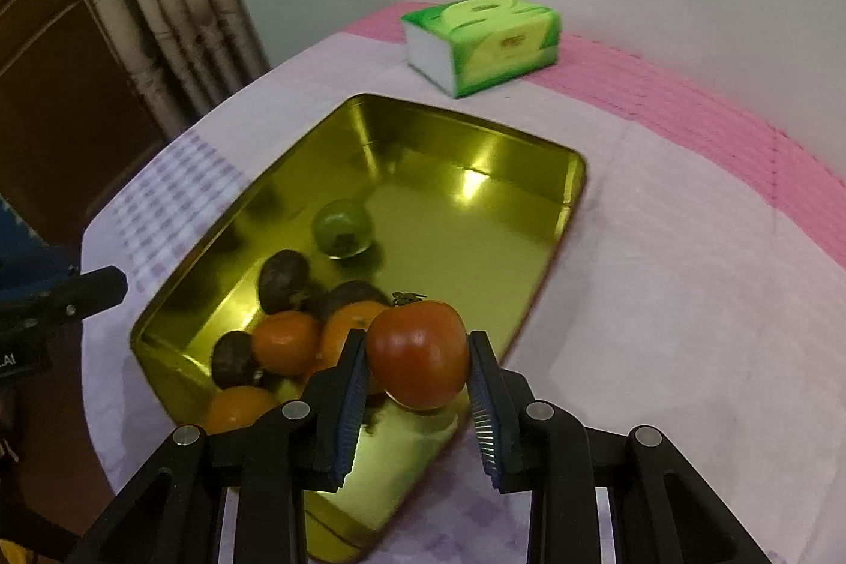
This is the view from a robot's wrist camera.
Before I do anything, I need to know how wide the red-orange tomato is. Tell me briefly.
Maybe 1.2 in.
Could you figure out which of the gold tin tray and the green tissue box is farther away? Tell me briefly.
The green tissue box, by depth.
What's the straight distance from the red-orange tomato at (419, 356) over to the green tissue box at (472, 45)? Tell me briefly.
Somewhere around 10.7 in.
